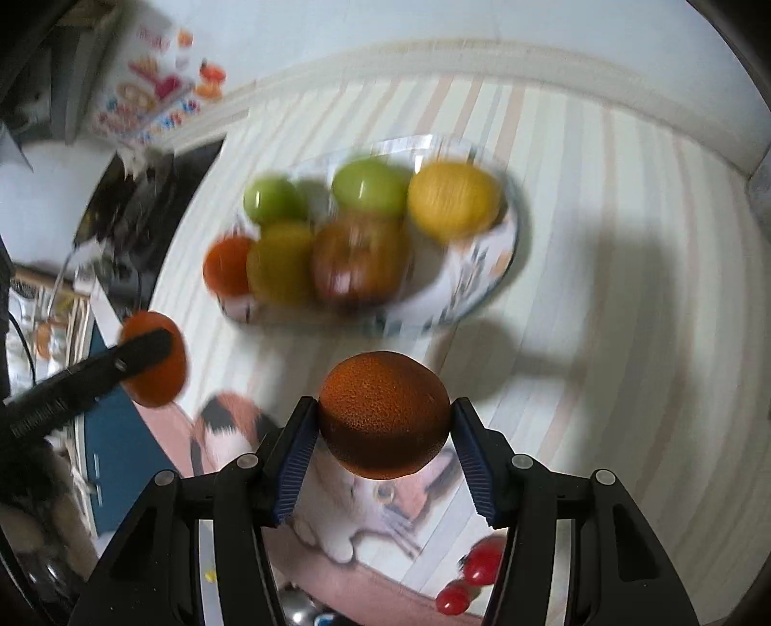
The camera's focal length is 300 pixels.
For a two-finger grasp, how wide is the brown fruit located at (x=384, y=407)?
1.9 inches
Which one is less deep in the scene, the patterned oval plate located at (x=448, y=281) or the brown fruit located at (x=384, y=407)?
The brown fruit
